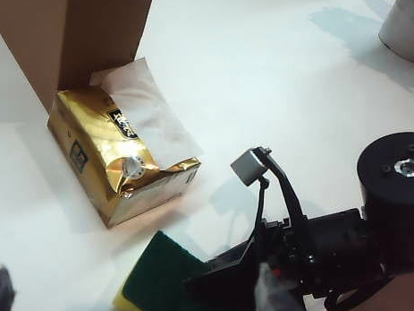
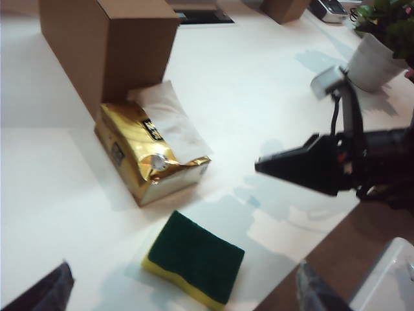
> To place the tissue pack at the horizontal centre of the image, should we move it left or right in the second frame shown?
Right.
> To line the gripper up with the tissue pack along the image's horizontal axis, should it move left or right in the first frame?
Left.
